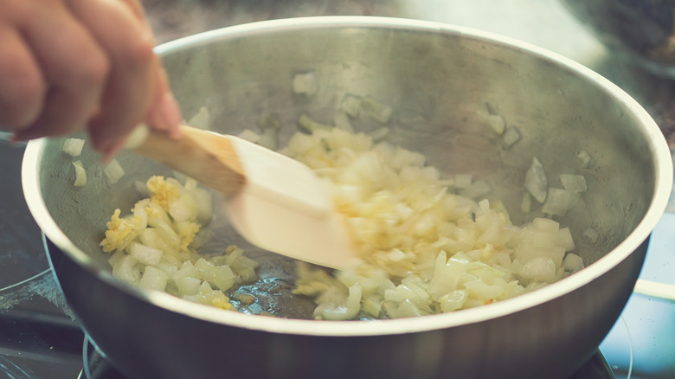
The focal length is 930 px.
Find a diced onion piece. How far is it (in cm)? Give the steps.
Location: (536, 181)
Opposite edges: (533, 157), (539, 202)
Size in the image = √((539 − 533)² + (202 − 157)²) = 45 px
True size ≈ 2.1 cm
Depth = focal length × true size ÷ size in the image = 930 × 2.1 ÷ 45 = 43.4 cm
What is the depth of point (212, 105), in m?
0.458
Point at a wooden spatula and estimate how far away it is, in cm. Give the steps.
Location: (258, 193)
Opposite edges: (140, 127), (355, 253)
Size in the image = √((355 − 140)² + (253 − 127)²) = 249 px
True size ≈ 10.0 cm
Depth = focal length × true size ÷ size in the image = 930 × 10.0 ÷ 249 = 37.3 cm
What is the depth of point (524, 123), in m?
0.441
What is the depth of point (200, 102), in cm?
45.3
